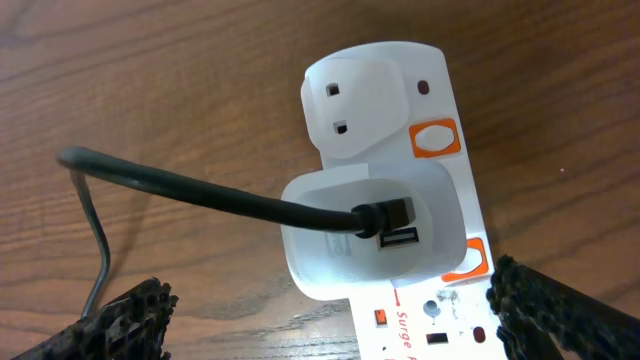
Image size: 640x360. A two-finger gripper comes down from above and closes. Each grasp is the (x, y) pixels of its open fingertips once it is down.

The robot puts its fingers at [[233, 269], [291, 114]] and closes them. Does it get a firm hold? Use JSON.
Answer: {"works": true}

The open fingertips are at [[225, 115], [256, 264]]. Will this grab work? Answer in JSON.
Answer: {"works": true}

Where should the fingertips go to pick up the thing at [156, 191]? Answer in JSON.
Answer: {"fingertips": [[259, 249], [279, 143]]}

